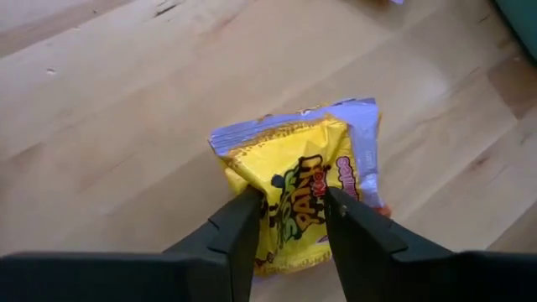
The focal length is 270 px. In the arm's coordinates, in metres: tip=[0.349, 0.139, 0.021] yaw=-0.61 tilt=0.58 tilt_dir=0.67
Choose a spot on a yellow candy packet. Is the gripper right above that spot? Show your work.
Yellow candy packet: pixel (294, 169)
Spot straight below the gripper: (295, 200)
Gap right in the picture: about -0.005 m
Gap up in the picture: about 0.010 m
Picture right, in the arm's axes = (cos(yaw), sin(yaw)) = (cos(-0.61), sin(-0.61)) = (0.820, -0.573)
Picture up, in the arm's axes = (-sin(yaw), cos(yaw)) = (0.573, 0.820)
Move = gap right * picture right + gap up * picture up = -0.005 * (0.820, -0.573) + 0.010 * (0.573, 0.820) = (0.002, 0.011) m
Target = tip + move = (0.349, 0.139) + (0.002, 0.011) = (0.351, 0.150) m
Length of the move = sqrt(0.002^2 + 0.011^2) = 0.011 m
Lined up (within 0.02 m)? 0.011 < 0.02, so yes
